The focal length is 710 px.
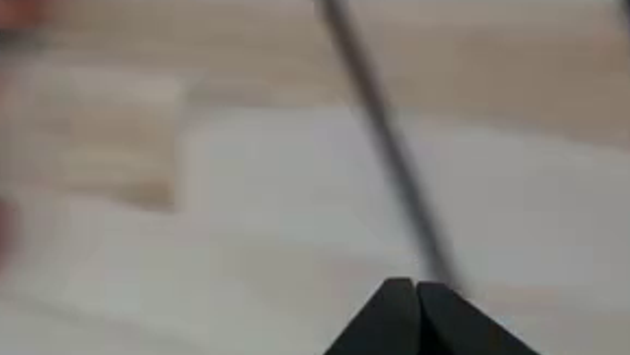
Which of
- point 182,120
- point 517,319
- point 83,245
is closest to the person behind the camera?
point 517,319

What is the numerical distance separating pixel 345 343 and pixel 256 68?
14.3cm

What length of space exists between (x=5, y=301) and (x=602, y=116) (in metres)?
0.215

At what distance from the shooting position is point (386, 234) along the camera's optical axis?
20.8 cm

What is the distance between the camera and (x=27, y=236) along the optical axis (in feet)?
0.836

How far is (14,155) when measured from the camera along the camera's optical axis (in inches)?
9.84

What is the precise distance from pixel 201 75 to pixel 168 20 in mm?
19

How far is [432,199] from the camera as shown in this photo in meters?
0.201

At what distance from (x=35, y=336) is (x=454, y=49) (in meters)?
0.183

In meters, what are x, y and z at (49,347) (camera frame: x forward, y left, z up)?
(0.262, 0.097, -0.062)

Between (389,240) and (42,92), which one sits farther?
(42,92)

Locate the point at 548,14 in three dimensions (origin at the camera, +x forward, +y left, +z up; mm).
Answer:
(181, -60, 42)

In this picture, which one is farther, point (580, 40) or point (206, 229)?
point (206, 229)

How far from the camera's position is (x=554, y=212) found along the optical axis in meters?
0.190

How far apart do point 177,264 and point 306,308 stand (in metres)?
0.046

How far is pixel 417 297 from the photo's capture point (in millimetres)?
96

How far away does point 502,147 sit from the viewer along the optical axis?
19.2 centimetres

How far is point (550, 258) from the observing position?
0.193 m

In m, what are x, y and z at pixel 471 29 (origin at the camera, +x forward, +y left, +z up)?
(0.188, -0.042, 0.040)

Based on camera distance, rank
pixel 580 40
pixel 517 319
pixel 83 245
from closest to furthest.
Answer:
pixel 580 40
pixel 517 319
pixel 83 245

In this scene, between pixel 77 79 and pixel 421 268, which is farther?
pixel 77 79

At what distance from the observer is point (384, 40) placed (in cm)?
19.7

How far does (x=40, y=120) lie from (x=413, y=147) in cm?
12.8
